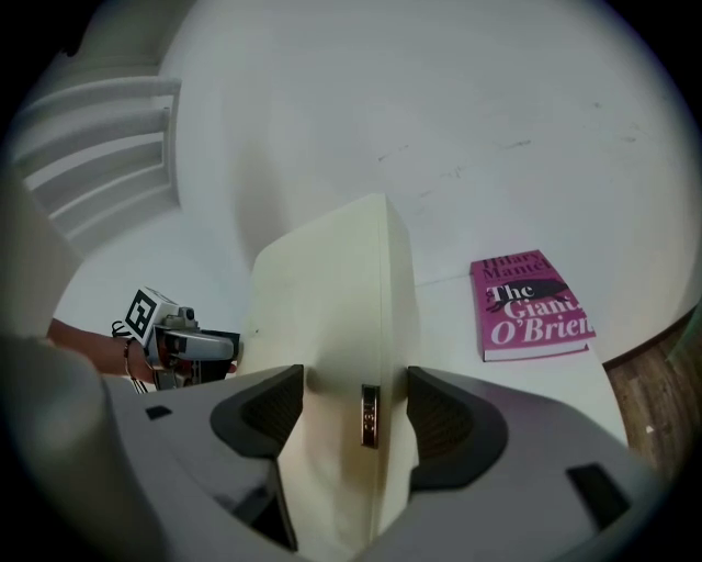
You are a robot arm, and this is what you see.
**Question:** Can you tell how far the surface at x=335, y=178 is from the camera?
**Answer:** 352 millimetres

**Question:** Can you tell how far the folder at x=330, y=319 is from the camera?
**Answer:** 100 millimetres

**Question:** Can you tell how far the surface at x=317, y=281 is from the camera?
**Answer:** 111 millimetres

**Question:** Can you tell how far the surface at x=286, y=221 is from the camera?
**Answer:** 466 millimetres

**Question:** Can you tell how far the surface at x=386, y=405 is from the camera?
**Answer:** 70 millimetres

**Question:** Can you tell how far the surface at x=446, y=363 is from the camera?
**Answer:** 217 millimetres

